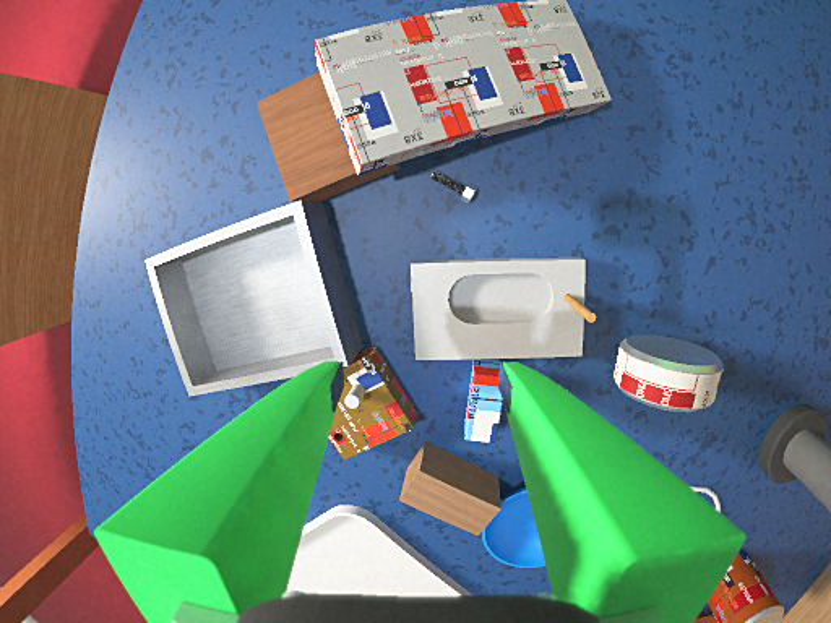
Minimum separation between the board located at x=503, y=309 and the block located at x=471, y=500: 0.08 metres
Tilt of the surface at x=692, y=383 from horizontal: 3°
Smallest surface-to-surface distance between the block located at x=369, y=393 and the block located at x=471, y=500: 0.03 metres
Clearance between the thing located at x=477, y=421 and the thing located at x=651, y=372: 0.08 metres
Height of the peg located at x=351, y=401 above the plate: 0.02 metres
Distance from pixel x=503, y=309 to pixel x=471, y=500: 0.16 metres
